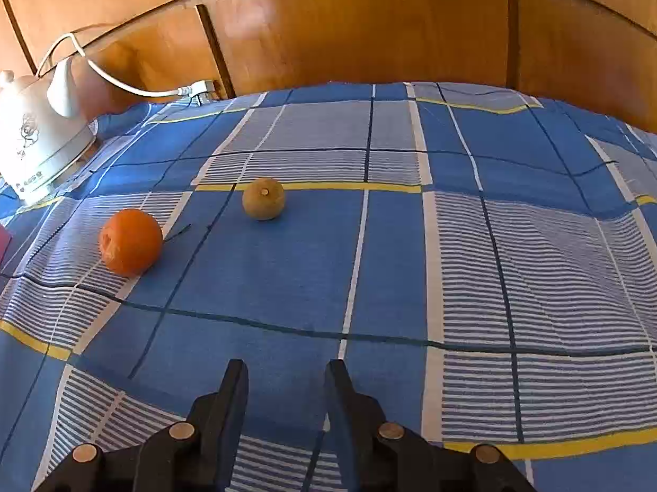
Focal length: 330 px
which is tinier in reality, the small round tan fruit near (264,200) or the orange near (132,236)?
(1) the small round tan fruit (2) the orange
1

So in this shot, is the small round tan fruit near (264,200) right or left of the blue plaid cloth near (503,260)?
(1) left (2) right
1

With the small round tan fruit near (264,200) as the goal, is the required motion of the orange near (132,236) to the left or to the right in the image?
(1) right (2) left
1

